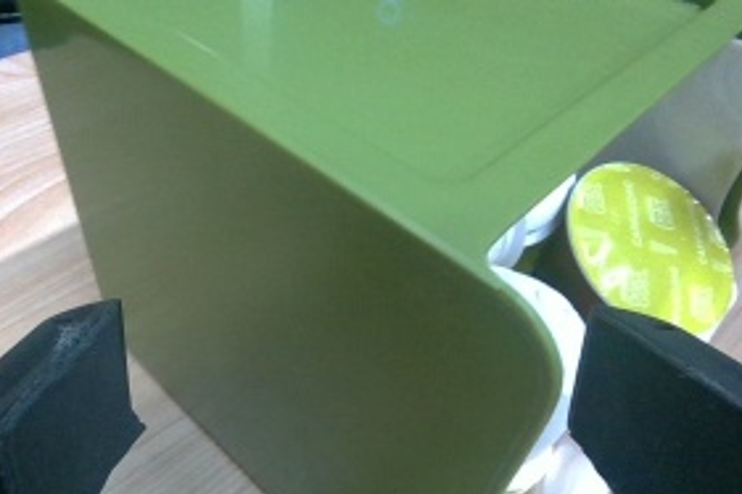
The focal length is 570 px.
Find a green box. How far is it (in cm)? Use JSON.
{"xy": [320, 328], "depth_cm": 10.5}
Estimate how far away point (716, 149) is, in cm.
15.9
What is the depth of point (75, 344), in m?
0.08
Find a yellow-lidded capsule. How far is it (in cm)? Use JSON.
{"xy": [650, 249], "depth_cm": 15.4}
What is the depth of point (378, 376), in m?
0.10
